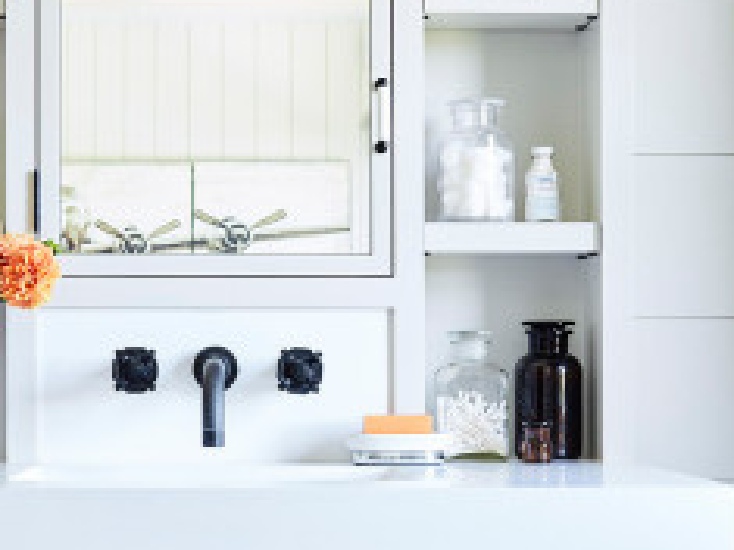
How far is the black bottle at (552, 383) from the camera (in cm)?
226.0
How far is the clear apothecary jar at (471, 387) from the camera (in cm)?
229.3
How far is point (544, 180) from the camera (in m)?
2.268
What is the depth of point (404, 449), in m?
2.119
